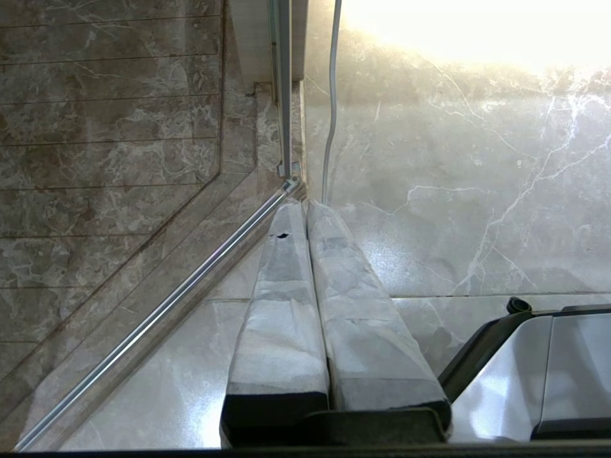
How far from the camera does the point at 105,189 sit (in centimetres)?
59.4

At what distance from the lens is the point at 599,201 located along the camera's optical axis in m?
0.651

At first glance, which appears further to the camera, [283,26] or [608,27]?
[608,27]

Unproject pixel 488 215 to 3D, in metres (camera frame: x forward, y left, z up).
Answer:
(0.636, -0.266, 0.019)

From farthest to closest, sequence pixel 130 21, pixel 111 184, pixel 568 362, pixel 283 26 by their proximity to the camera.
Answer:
1. pixel 130 21
2. pixel 111 184
3. pixel 283 26
4. pixel 568 362

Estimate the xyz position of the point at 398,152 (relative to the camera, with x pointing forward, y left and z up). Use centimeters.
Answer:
(65.3, -13.9, 11.8)

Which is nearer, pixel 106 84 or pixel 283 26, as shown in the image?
pixel 283 26

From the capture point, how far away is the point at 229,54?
660mm

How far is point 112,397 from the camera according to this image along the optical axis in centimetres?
53.5

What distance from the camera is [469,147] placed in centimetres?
66.2

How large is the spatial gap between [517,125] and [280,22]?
0.430 metres

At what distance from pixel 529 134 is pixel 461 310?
29.8cm

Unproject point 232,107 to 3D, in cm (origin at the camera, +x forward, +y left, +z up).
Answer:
(64.3, 11.7, 19.1)

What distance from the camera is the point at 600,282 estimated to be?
2.036 feet

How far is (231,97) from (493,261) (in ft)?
1.520

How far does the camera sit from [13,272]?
0.556 meters

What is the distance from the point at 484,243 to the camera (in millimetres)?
625

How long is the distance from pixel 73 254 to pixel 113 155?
0.526ft

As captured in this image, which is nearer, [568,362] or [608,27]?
[568,362]

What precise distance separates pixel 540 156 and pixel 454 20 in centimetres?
26.5

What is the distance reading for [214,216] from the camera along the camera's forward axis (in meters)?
0.586

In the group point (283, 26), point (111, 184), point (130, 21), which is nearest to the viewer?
point (283, 26)

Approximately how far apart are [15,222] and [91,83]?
0.251m
